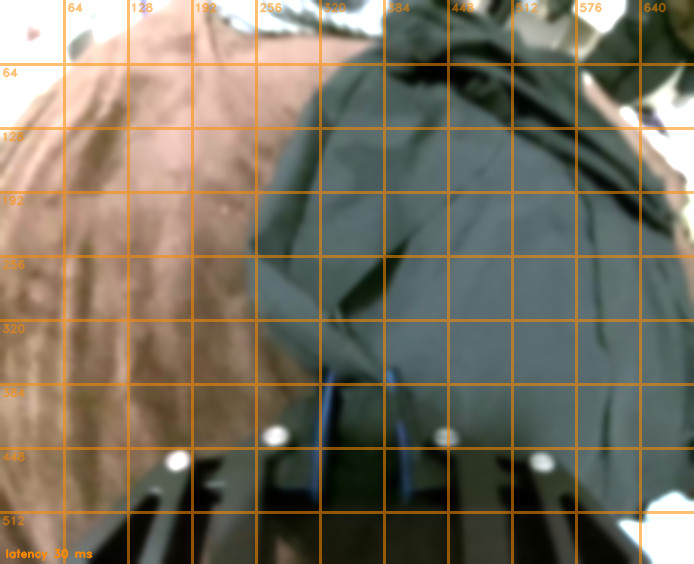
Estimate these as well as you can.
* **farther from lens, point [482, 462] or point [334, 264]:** Point [334, 264].
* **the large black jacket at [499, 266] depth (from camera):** 7.2 in.
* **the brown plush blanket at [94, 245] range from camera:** 6.0 in.
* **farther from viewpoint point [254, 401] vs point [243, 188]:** Point [243, 188].
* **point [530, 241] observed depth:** 7.8 in.
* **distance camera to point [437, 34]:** 10.4 in.
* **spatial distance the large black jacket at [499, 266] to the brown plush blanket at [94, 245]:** 10.0 in.
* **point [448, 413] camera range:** 5.5 in.
